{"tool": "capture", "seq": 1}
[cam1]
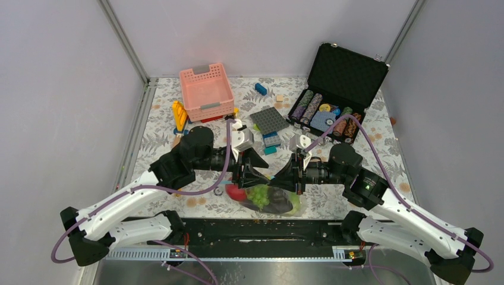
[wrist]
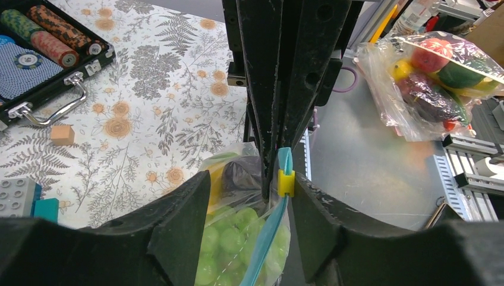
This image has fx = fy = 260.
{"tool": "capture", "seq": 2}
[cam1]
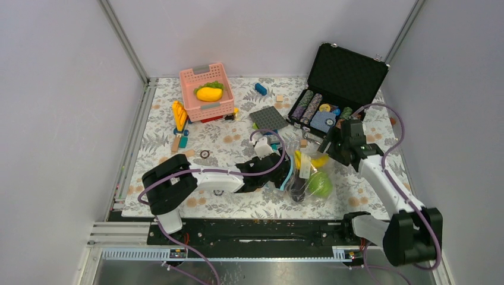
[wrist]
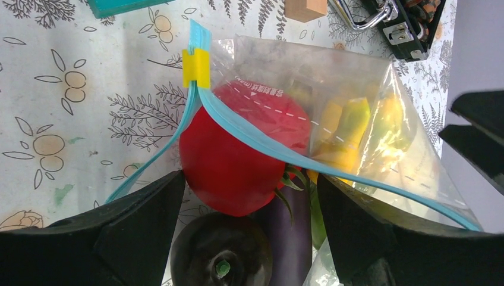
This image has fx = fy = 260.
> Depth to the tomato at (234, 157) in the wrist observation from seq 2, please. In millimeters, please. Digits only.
128
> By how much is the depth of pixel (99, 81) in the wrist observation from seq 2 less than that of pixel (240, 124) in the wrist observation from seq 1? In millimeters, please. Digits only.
392
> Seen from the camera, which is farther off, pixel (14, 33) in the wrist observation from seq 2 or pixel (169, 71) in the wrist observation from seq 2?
pixel (169, 71) in the wrist observation from seq 2
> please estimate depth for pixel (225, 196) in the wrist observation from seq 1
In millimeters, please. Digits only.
200
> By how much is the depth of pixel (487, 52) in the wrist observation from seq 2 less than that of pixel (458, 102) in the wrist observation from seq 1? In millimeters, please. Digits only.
180
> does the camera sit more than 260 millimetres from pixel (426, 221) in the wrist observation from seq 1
Yes.
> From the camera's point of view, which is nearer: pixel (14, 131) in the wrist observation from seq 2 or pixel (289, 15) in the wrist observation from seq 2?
pixel (14, 131) in the wrist observation from seq 2
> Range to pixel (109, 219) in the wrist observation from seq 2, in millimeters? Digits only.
79
